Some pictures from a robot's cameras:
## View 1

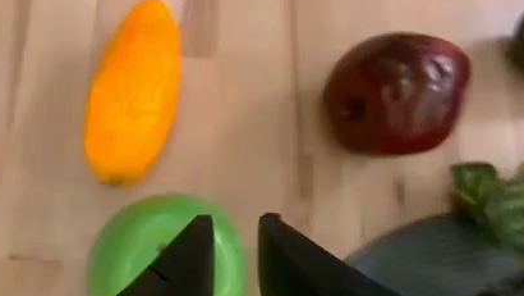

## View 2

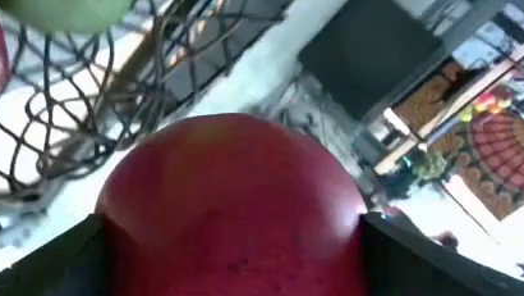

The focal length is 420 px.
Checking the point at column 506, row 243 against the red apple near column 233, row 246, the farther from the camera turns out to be the point at column 506, row 243.
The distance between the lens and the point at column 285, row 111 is 123.4 inches.
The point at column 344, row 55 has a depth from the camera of 96.4 inches.
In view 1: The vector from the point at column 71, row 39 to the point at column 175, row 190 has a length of 4.9 inches.
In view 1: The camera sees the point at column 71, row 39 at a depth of 10.6 inches.
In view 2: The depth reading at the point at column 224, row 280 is 3.3 inches.
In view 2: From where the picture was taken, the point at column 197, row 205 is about 3.4 inches away.
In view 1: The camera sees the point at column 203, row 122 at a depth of 10.8 inches.
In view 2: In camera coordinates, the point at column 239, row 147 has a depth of 3.8 inches.
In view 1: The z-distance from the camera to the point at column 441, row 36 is 13.3 inches.
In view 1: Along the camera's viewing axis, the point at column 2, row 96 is 9.7 inches out.
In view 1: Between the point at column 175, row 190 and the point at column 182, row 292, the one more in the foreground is the point at column 182, row 292.
